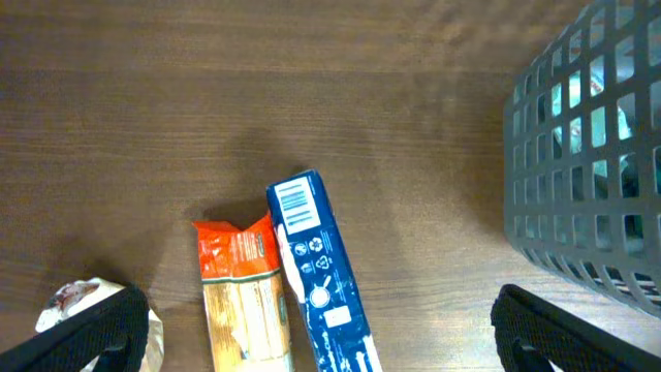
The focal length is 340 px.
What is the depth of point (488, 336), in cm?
36.9
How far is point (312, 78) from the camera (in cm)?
39.6
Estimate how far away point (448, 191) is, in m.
0.39
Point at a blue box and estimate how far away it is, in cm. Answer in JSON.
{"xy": [315, 269], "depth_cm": 29.9}
